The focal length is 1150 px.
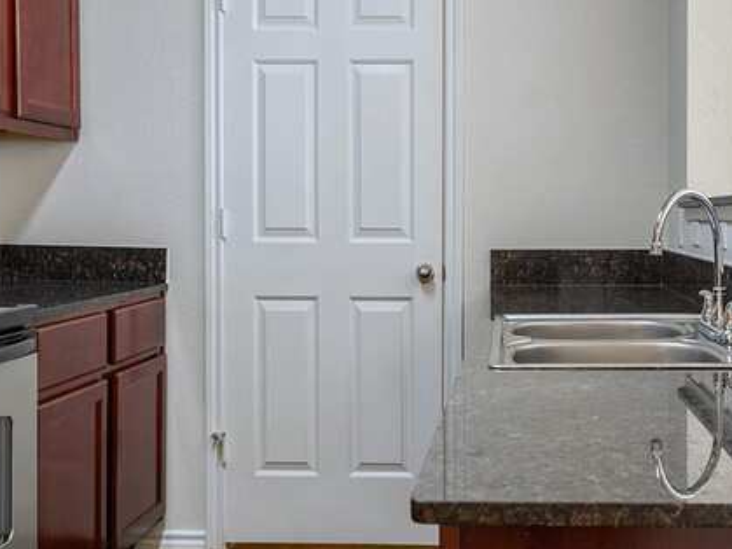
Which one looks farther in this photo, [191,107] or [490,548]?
[191,107]

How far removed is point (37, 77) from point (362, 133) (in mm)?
1013

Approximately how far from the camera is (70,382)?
9.50ft

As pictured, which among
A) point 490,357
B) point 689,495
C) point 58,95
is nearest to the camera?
point 689,495

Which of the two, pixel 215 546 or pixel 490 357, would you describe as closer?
pixel 490 357

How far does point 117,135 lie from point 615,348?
2.01 meters

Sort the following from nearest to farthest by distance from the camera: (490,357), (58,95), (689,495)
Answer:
(689,495), (490,357), (58,95)

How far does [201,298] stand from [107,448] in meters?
0.71

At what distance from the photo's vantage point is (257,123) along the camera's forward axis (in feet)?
12.2

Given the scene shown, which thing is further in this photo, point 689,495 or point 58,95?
point 58,95

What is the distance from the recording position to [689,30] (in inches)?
132

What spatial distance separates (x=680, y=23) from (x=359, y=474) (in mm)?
1722

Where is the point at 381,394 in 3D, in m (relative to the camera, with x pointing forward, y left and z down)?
(3.73, -0.05, 0.39)

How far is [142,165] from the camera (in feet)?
12.4

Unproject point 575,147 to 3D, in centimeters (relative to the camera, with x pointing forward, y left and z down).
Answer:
(371, -67, -41)

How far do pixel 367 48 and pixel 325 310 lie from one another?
0.85 m

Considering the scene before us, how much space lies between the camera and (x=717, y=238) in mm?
2264

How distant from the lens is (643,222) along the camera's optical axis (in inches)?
145

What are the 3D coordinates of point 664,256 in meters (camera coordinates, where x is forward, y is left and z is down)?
(3.69, -0.96, -0.06)

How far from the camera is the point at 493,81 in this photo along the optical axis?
12.2 feet

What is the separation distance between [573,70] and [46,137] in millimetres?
1675

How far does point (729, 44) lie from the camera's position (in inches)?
131

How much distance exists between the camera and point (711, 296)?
2331 mm
